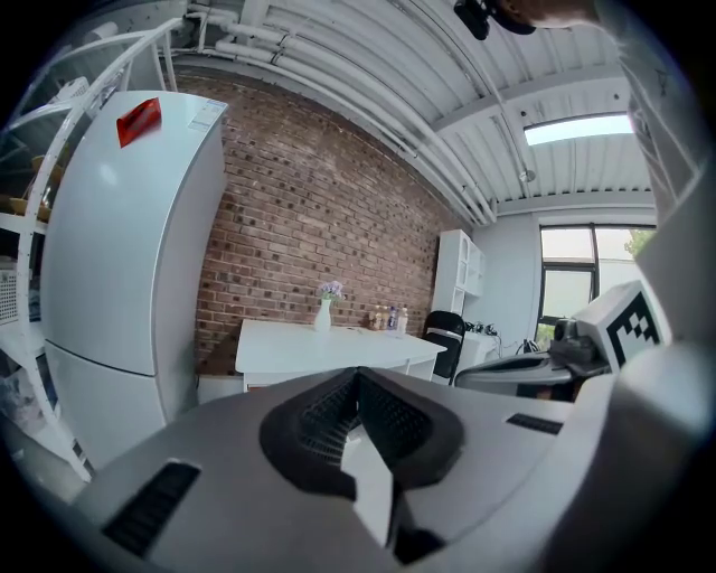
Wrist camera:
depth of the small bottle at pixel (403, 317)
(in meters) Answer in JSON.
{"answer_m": 1.183}
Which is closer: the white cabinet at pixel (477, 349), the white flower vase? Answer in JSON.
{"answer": "white flower vase"}
